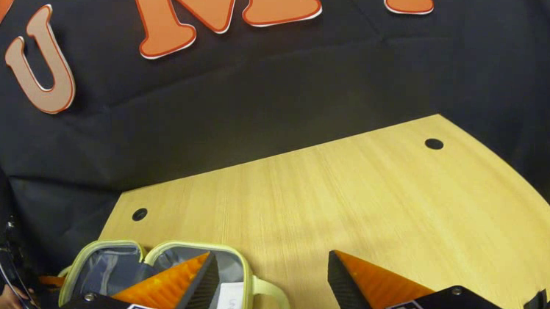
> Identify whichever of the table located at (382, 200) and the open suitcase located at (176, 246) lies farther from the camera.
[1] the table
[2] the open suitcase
1
